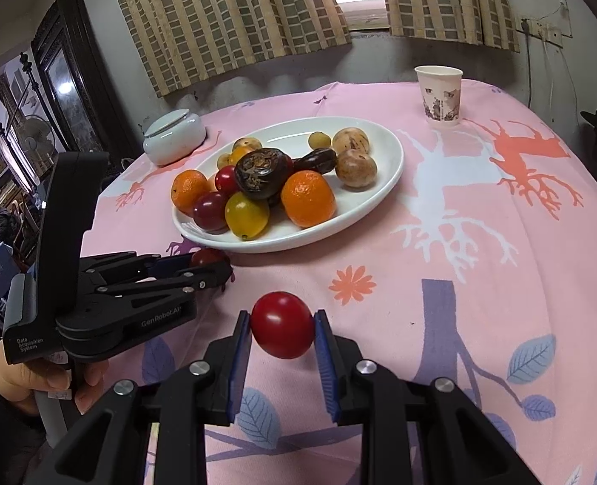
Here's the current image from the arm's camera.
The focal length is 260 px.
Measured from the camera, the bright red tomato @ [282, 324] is 10.7cm away.
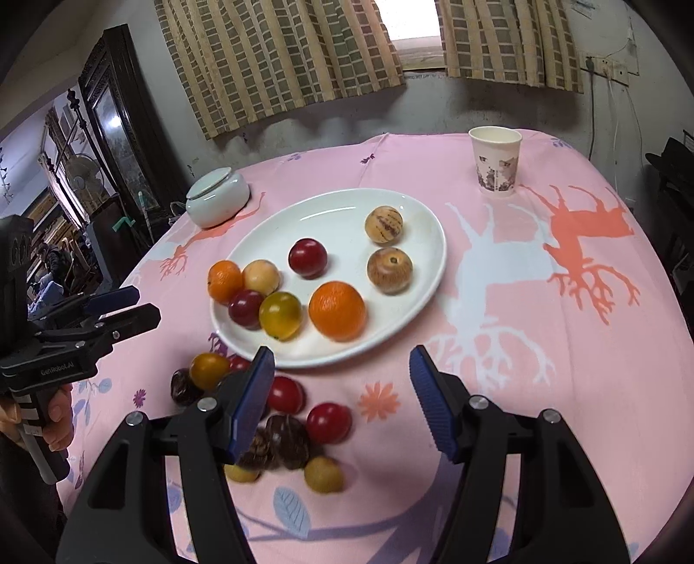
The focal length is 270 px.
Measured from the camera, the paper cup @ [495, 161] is 26.3cm away.
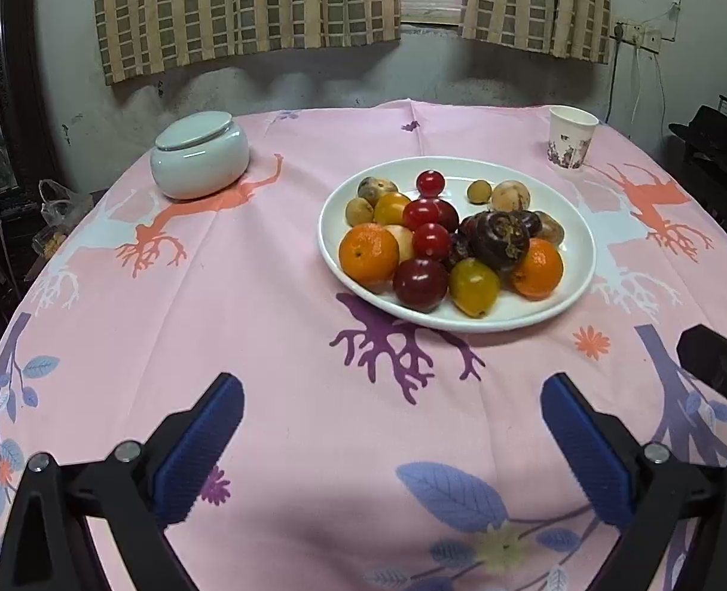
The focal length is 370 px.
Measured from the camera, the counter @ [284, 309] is 29.3cm away.
